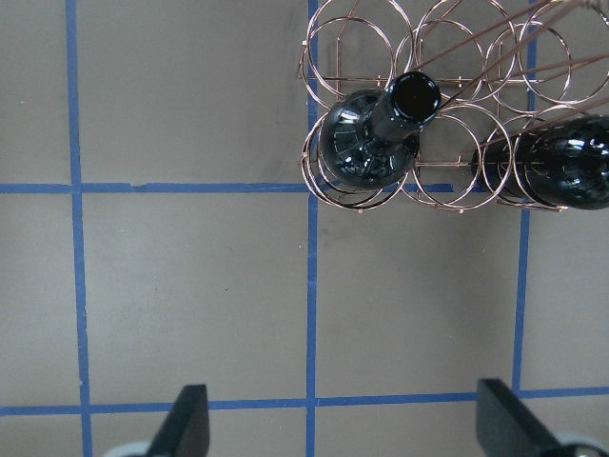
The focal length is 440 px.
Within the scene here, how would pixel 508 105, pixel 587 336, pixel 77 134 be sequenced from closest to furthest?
pixel 77 134
pixel 508 105
pixel 587 336

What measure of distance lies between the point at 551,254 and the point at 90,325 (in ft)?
1.670

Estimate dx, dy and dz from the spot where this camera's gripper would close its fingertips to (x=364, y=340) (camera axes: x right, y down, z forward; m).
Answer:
(0.050, 0.067, 0.327)

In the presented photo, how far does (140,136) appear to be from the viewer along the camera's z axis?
17.68 inches

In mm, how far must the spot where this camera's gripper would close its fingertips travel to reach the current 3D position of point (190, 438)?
57

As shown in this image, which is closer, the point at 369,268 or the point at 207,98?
the point at 207,98

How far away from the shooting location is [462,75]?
46.6cm

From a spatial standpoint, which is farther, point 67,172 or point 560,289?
point 560,289

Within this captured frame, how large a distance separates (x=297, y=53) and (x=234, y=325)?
11.55 inches

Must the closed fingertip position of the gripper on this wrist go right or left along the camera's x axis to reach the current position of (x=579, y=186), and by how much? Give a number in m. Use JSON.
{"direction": "right", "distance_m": 0.184}

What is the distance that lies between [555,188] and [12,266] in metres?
0.513

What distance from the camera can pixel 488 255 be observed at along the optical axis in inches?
19.20

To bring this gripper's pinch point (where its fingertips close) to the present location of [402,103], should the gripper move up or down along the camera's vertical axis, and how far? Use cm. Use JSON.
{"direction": "up", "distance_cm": 11.9}

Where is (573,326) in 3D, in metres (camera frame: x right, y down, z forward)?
(0.302, 0.115, 0.503)

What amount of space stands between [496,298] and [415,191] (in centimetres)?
15.3

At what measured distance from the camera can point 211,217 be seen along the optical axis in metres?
0.462

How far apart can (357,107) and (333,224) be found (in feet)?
0.645

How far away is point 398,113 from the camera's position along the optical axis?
213 mm

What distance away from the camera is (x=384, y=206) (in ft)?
1.555

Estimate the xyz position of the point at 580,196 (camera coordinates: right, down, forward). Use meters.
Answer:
(0.198, -0.021, 0.321)

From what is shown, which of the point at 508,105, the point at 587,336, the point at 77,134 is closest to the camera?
the point at 77,134

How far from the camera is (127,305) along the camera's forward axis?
0.465 m

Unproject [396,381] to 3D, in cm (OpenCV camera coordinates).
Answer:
(9.7, 17.5, 49.4)

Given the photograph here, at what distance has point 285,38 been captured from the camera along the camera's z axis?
1.477 ft

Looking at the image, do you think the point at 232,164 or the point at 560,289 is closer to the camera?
the point at 232,164

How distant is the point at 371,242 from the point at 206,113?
0.219 m

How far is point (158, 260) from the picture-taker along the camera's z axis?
46.3 cm
